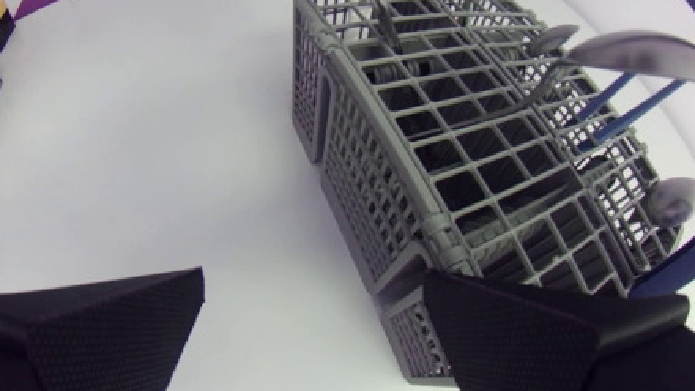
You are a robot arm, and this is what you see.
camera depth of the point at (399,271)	16.1 cm
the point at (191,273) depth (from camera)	9.1 cm
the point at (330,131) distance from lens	19.3 cm
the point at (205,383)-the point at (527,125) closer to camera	the point at (527,125)
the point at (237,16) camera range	33.2 cm
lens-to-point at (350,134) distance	16.6 cm
